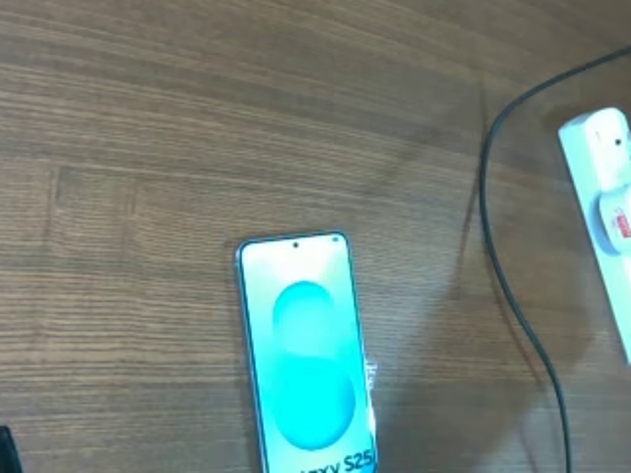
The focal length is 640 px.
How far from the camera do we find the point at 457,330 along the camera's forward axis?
424 millimetres

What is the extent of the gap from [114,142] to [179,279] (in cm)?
7.8

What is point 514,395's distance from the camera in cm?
44.3

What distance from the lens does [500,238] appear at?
0.451 meters

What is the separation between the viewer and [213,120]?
0.355 m

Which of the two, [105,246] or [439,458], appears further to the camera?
[439,458]

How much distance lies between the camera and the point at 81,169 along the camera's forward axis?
319 mm

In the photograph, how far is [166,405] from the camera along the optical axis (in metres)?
0.327

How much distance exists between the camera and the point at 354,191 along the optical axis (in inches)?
15.56

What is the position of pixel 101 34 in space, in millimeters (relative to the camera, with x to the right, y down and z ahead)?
(-110, -104, 330)

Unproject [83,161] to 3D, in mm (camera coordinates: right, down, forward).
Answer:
(-115, -37, 319)

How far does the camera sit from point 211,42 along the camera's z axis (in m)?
0.359

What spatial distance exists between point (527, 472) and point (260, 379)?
0.724 feet

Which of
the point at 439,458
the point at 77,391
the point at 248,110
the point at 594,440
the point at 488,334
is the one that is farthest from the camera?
the point at 594,440

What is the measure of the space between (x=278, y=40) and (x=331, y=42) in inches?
1.47

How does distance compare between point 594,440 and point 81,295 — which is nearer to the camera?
point 81,295

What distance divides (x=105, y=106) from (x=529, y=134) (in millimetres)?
308

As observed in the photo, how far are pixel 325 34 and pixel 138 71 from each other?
4.78 inches

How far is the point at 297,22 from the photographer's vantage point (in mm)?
387

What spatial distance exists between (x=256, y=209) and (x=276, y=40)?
103 mm

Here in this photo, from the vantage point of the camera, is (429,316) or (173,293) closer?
(173,293)

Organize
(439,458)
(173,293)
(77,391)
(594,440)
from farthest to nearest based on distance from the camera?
1. (594,440)
2. (439,458)
3. (173,293)
4. (77,391)

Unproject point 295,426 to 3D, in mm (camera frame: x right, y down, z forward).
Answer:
(-11, 106, 354)
